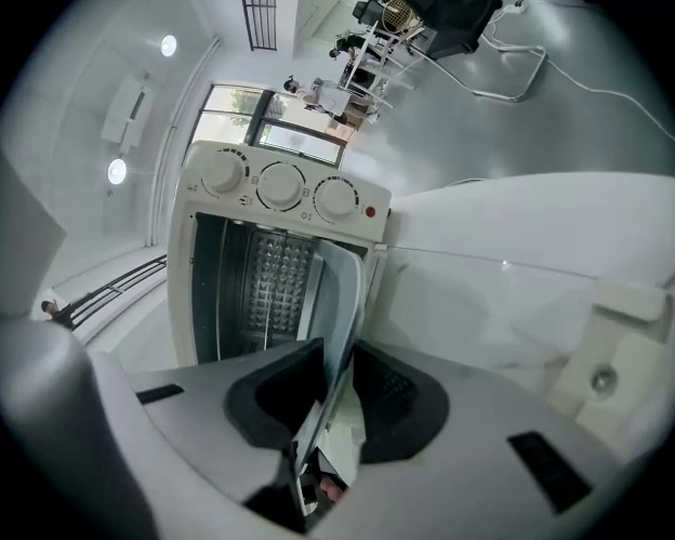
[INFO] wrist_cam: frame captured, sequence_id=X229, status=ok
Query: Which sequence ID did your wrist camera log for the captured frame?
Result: The logged sequence ID is X229.
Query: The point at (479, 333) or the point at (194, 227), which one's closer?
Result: the point at (479, 333)
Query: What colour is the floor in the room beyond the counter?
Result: The floor is grey.
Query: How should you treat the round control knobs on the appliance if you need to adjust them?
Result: Grip a knob lightly and turn it slowly, without pulling or forcing it.
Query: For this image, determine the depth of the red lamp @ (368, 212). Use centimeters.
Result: approx. 18.8 centimeters
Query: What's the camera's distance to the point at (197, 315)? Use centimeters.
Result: approx. 17.9 centimeters
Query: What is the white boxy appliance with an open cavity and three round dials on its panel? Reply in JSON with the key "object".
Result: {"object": "toaster oven"}
